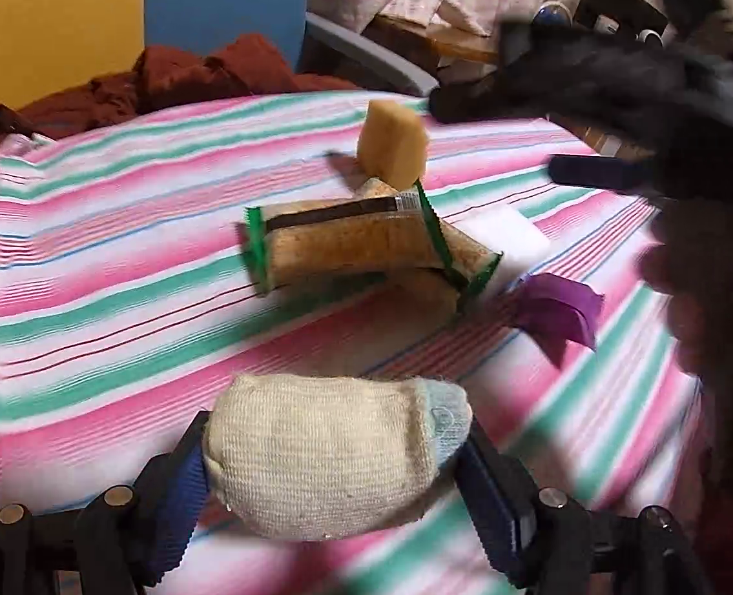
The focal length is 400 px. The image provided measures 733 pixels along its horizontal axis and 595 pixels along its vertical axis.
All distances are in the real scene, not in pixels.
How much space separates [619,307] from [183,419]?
334 mm

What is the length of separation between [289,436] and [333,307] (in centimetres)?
12.9

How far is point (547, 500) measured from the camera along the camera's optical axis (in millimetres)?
71

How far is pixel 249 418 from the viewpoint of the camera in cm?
9.6

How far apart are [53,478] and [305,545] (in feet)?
0.364

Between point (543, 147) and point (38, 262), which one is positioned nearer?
point (38, 262)

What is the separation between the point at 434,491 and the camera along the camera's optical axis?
9.7cm

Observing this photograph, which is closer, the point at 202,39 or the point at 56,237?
the point at 56,237

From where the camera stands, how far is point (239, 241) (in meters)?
0.235

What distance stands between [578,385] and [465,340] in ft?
0.277

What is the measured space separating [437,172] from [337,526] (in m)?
0.321

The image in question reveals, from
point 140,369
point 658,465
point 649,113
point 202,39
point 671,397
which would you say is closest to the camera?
point 649,113

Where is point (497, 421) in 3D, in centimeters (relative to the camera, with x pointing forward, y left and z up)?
(19.6, -7.0, -6.5)

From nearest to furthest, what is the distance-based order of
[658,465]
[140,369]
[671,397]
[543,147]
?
[140,369], [658,465], [671,397], [543,147]

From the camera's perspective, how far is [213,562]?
120 mm

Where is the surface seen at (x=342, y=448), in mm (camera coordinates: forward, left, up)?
(96, 6, -38)

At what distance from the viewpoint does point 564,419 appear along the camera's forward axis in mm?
206

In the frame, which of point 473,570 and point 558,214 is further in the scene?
point 558,214

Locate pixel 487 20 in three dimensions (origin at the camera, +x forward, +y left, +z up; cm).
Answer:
(112.4, -45.3, 98.7)

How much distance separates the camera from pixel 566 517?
65 millimetres

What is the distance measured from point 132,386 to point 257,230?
11.4 cm

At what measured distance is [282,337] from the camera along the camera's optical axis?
19.9 cm

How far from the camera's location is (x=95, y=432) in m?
0.137
